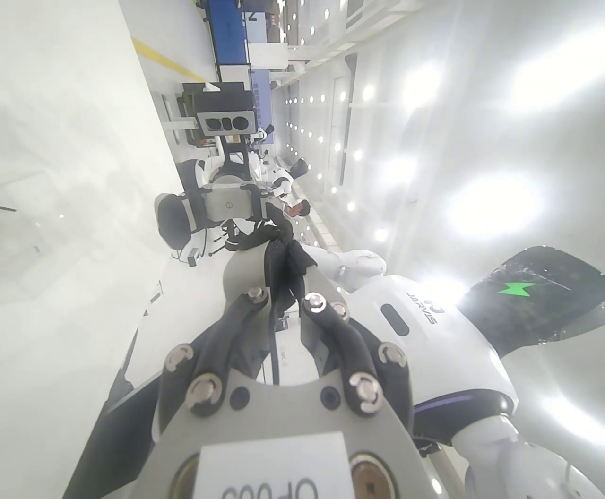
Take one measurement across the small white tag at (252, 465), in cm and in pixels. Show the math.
Real size ~ 3.3 cm
Edges: (198, 465), (348, 465)
Size in pixels = 348 - 198 = 150 px
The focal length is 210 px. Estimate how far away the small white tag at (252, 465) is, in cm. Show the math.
Distance from the camera = focal length * real size / size in pixels = 210 * 3.3 / 150 = 4.6 cm
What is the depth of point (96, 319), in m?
0.30
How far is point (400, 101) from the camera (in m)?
3.93
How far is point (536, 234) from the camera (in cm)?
257.6
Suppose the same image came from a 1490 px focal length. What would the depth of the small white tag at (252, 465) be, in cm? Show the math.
Distance from the camera = focal length * real size / size in pixels = 1490 * 3.3 / 150 = 32.8 cm
